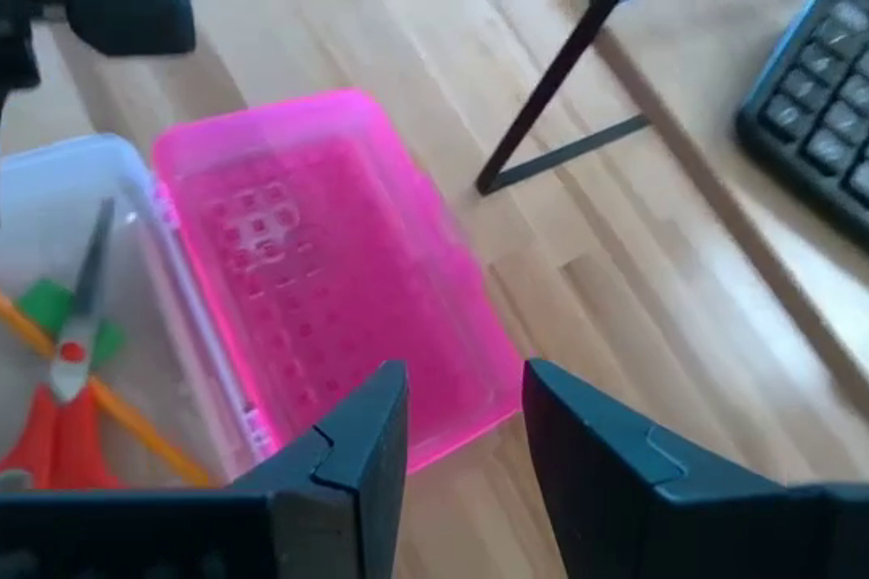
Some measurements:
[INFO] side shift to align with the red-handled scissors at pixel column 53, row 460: 18cm left
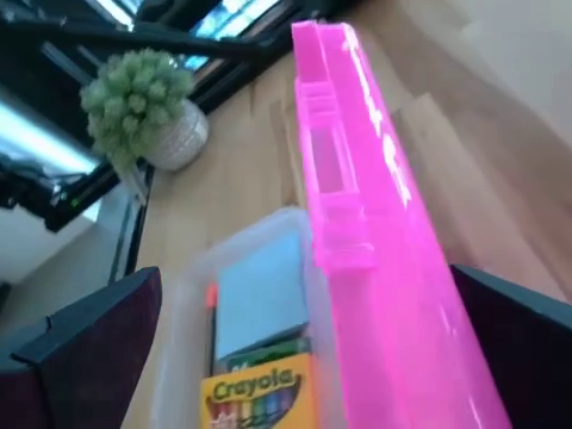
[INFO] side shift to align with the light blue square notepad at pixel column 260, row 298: 2cm left
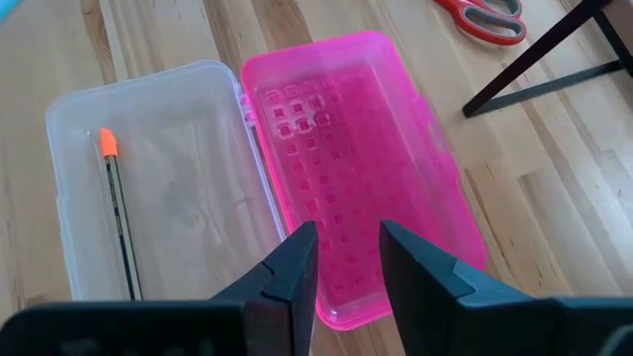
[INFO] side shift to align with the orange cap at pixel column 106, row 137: 18cm left
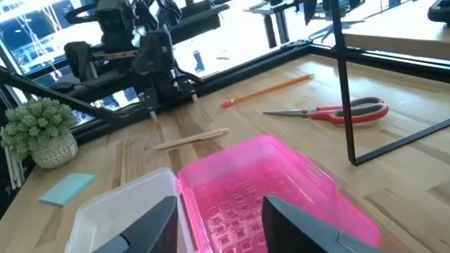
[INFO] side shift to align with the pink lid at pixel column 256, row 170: 7cm right
